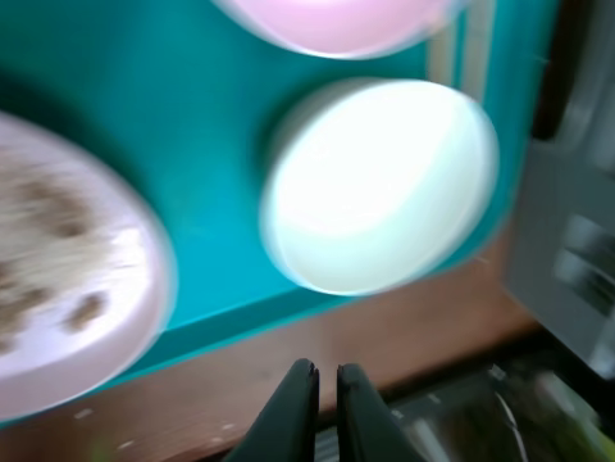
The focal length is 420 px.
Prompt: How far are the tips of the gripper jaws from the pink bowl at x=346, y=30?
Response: The Euclidean distance from the gripper fingertips to the pink bowl is 0.126 metres.

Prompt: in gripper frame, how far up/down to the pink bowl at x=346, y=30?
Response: The up/down move of the end effector in its own frame that lines it up with the pink bowl at x=346, y=30 is 0.072 metres up.

